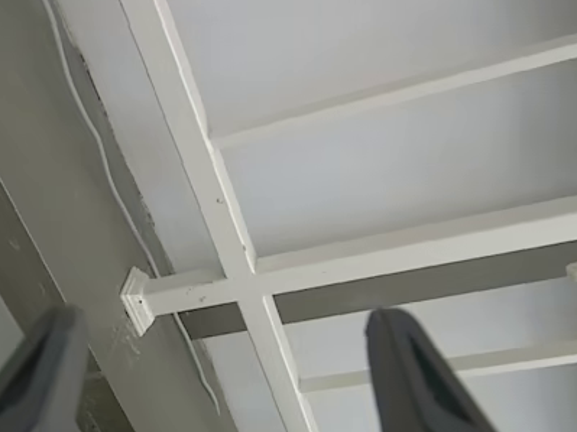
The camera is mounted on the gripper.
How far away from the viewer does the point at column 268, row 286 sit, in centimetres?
around 89.4 cm
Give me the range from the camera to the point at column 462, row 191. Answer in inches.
around 42.6 in
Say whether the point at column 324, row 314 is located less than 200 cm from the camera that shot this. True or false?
true
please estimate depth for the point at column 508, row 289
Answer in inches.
around 43.4 in
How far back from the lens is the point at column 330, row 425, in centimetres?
around 112.6 cm
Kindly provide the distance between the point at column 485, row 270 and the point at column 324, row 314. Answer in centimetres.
around 24.6 cm
